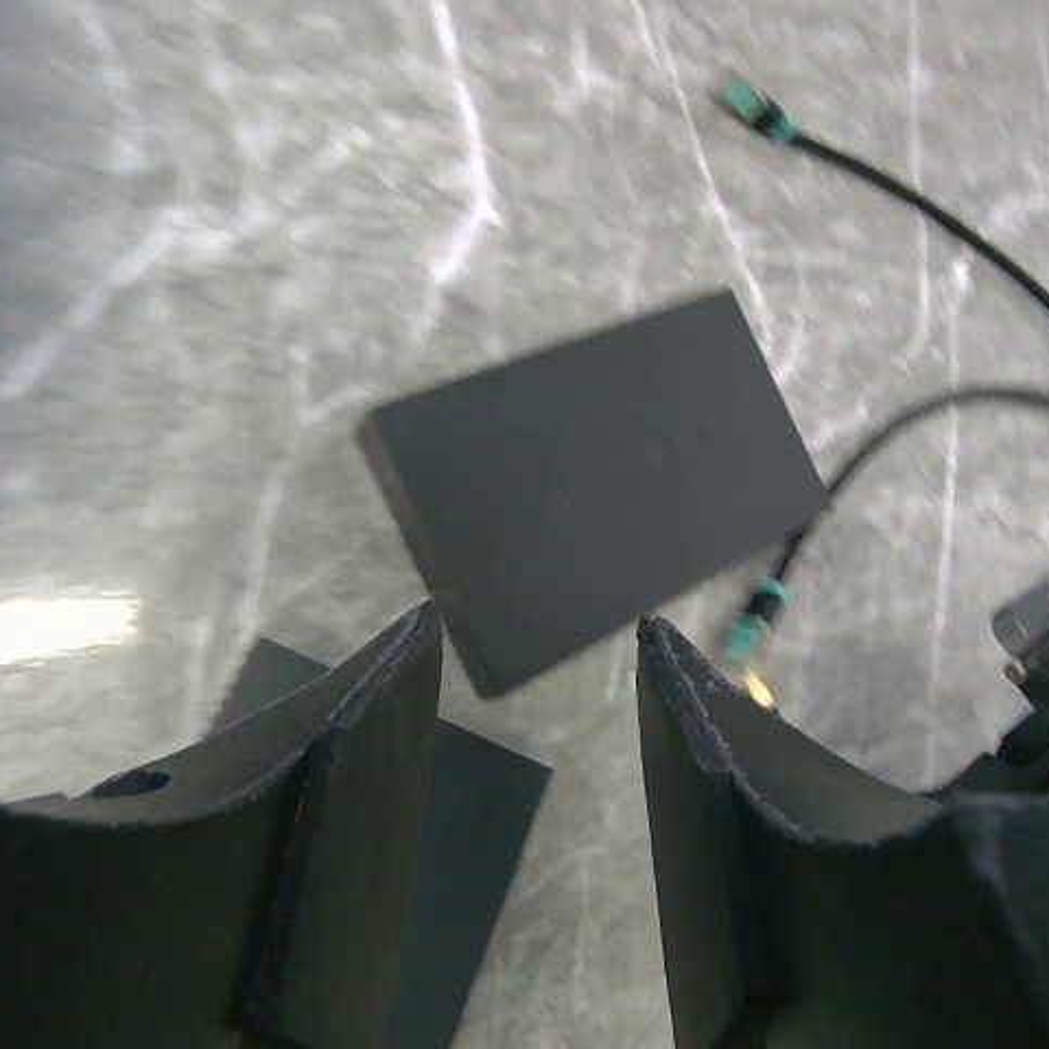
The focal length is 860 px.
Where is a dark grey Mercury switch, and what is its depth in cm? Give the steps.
Position in the image: (567, 486)
Edge pixels: (538, 351), (657, 605)
Apparent span = √((657 − 538)² + (605 − 351)²) = 280 px
Real span ≈ 9.7 cm
Distance = focal length × real span / apparent span = 860 × 9.7 / 280 = 29.8 cm
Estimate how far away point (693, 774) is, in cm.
8.4
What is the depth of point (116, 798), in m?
0.069
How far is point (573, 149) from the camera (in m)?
0.351
